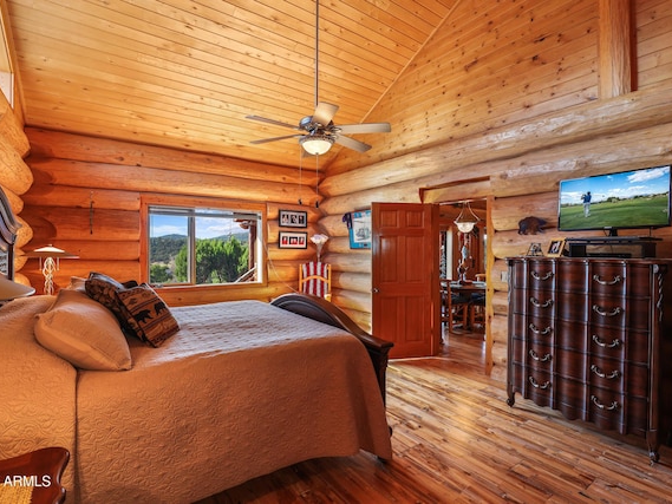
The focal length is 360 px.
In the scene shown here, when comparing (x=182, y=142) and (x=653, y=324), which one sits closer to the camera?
(x=653, y=324)

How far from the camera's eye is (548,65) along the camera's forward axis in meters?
3.40

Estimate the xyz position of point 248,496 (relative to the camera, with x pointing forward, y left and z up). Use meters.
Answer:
(2.12, 0.51, -1.44)

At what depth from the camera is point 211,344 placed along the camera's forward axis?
2127 mm

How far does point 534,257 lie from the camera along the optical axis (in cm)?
297

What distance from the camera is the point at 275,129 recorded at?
516 cm

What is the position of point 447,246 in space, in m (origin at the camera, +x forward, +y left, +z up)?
(9.33, -2.94, 0.16)

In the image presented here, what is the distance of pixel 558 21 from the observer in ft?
10.9

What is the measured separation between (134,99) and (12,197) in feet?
5.29

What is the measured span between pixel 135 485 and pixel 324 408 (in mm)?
984

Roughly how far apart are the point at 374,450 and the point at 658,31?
12.6 ft

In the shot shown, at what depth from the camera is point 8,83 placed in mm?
3541

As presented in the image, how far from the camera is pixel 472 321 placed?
6429 mm

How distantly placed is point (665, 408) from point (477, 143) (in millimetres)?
2881

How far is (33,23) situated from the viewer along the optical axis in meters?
3.22

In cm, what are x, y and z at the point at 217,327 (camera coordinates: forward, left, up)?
(256, 84, -54)

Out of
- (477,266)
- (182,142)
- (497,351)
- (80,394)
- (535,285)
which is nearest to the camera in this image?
(80,394)

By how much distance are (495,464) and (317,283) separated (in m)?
3.98

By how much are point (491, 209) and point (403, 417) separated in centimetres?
239

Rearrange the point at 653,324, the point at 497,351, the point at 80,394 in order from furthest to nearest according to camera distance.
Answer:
the point at 497,351 → the point at 653,324 → the point at 80,394

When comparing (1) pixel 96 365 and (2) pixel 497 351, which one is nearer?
(1) pixel 96 365

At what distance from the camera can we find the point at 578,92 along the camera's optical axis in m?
3.19

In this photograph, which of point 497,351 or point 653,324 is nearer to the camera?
point 653,324
